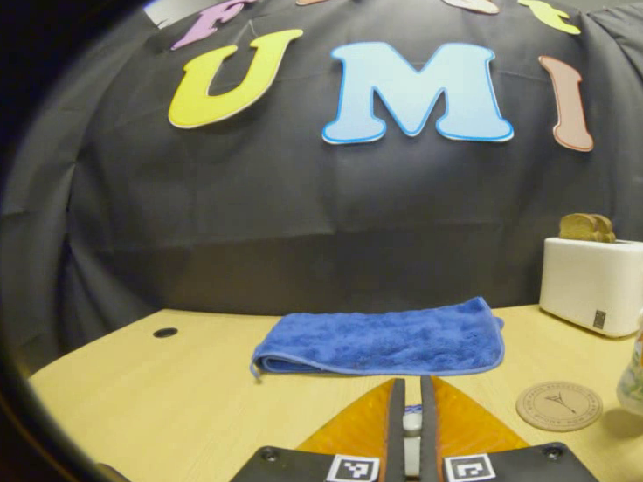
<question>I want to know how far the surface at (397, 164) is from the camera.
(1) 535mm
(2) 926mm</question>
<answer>1</answer>
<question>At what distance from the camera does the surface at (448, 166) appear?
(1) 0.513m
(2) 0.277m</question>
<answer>1</answer>
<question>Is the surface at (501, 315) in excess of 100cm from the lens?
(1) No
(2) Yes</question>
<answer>1</answer>
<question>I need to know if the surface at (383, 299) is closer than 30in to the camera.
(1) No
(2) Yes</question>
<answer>2</answer>
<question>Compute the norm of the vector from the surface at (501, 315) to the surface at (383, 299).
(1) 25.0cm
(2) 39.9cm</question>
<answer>1</answer>
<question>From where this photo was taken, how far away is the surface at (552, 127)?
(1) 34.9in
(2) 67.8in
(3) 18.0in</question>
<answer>3</answer>
